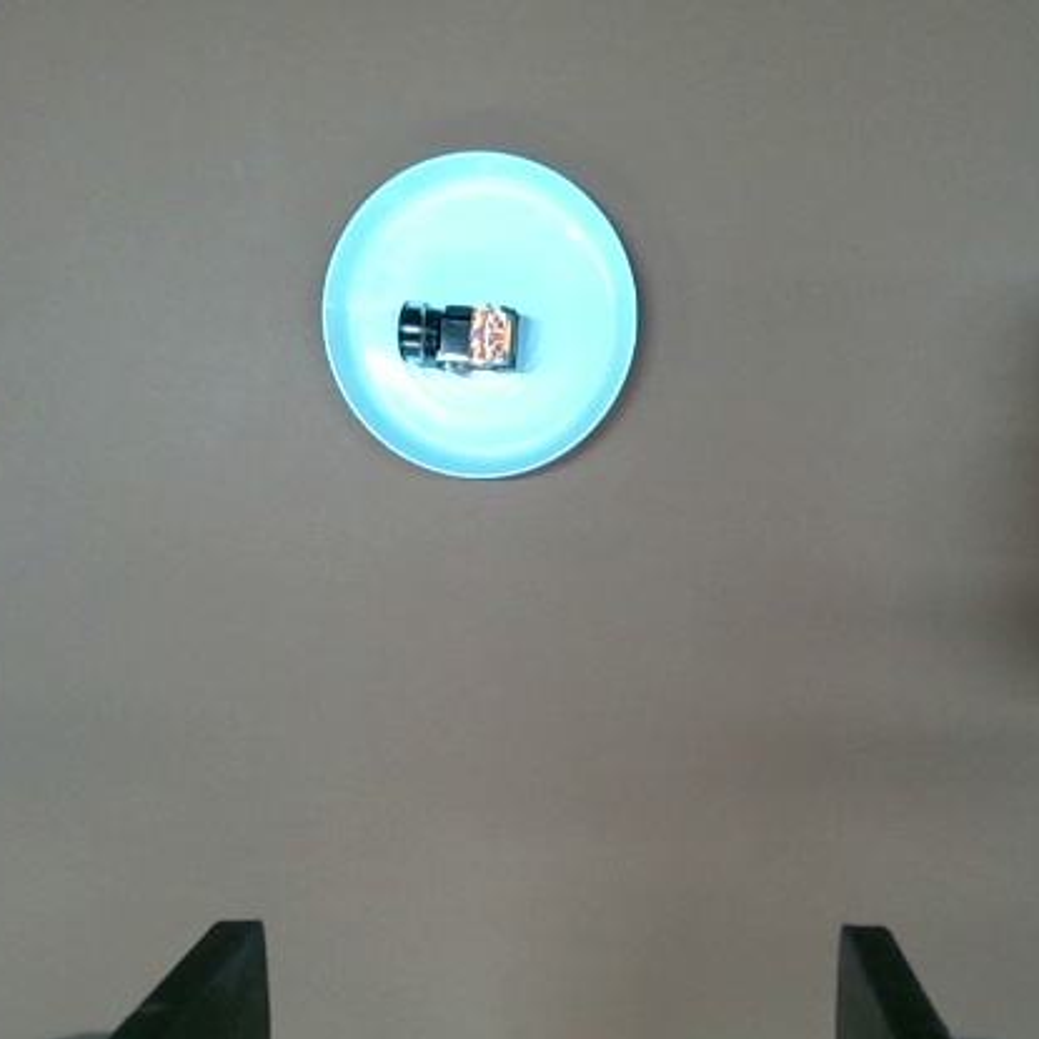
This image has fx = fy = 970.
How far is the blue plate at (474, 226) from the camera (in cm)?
55.6
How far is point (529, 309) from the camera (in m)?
0.576
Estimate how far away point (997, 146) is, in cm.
55.6
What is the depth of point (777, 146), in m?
0.561
